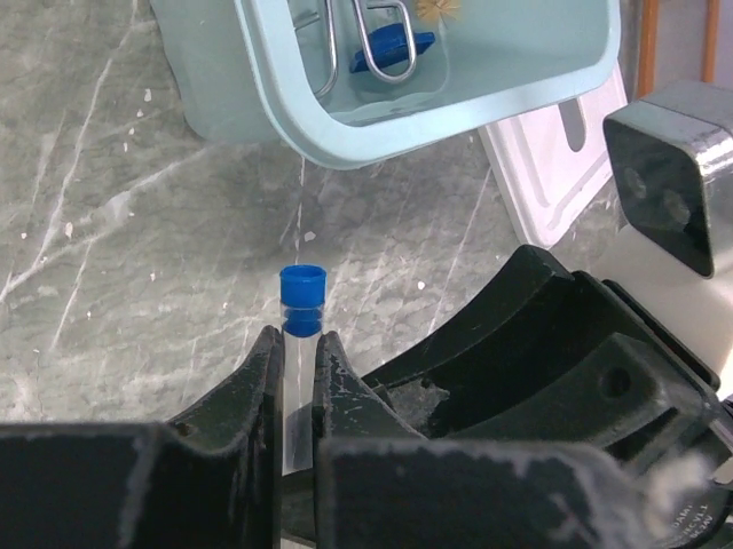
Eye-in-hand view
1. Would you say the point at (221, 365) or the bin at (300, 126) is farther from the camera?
the point at (221, 365)
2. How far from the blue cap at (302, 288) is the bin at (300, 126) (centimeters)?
5.3 centimeters
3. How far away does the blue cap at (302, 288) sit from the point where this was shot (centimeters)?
13.3 centimeters
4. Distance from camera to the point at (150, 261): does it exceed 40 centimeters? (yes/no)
no
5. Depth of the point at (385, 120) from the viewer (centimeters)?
17.5 centimeters
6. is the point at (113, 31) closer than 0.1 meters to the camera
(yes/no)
no
